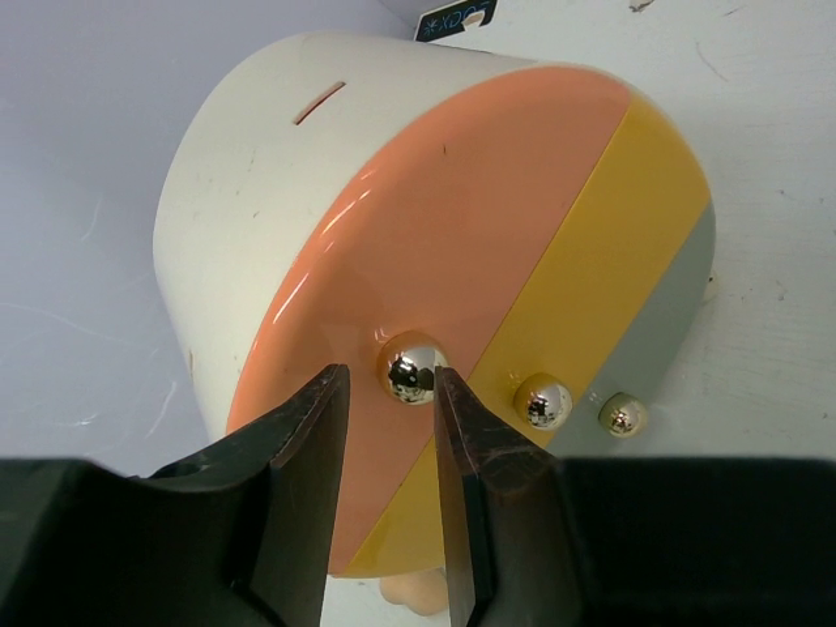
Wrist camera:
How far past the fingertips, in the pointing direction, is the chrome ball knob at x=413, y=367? 6 mm
